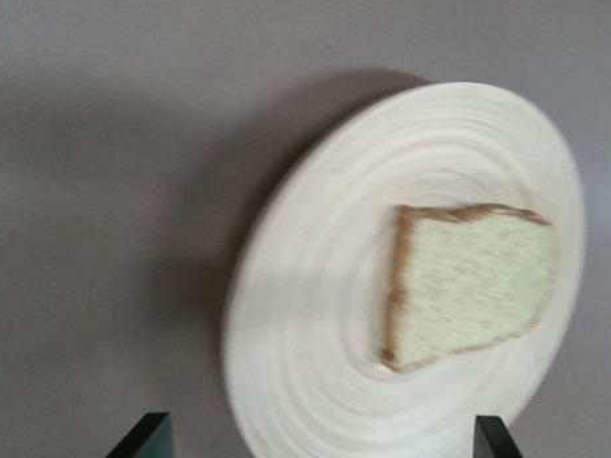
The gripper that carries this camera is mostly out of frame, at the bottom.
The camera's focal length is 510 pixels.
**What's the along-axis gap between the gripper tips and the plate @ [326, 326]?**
about 167 millimetres

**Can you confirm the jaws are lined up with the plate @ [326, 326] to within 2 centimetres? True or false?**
true

